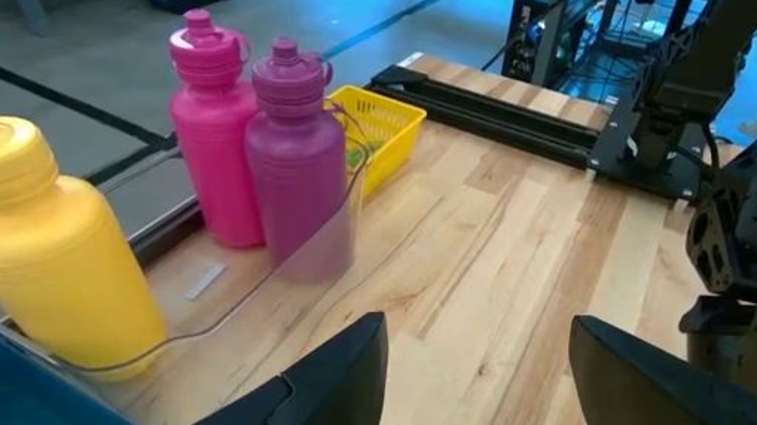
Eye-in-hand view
To place the magenta bottle at x=216, y=98 at the yellow bottle at x=46, y=253, the robot would have to move it horizontally to the left in the image.
Horizontal move in the image needed to bring the purple bottle at x=295, y=132 to the yellow bottle at x=46, y=253: left.
For the yellow bottle at x=46, y=253 versus the purple bottle at x=295, y=132 in the camera frame, the vertical direction is down.
In image terms, the vertical direction the yellow bottle at x=46, y=253 must move to reach the magenta bottle at x=216, y=98 is up.
